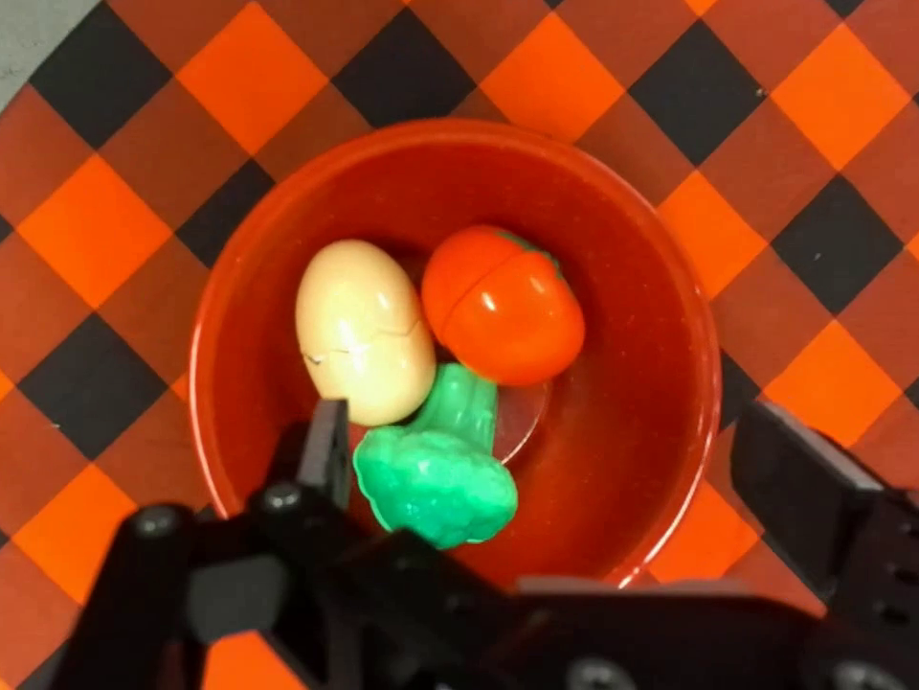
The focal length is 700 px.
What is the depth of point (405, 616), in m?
0.084
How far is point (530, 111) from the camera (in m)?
0.271
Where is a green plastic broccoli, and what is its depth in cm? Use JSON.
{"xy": [436, 483], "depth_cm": 21.4}
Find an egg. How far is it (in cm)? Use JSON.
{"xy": [366, 331], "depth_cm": 22.7}
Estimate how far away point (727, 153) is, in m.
0.274
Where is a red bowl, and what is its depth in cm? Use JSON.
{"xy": [619, 382], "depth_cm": 24.6}
